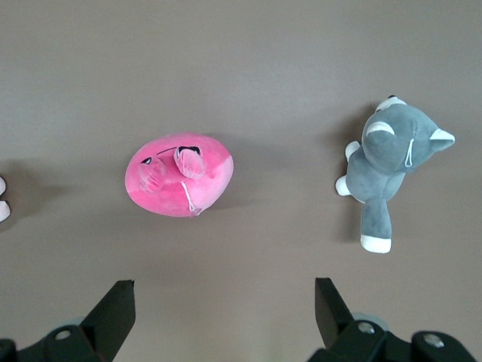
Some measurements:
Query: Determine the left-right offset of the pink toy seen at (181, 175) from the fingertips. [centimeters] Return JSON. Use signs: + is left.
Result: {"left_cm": 8.4}
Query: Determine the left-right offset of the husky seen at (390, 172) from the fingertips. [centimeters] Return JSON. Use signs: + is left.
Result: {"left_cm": -25.9}
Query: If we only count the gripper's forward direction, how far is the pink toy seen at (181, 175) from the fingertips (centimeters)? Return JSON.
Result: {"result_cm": 31.0}
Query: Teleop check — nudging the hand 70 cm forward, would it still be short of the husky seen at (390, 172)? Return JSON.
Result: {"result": false}
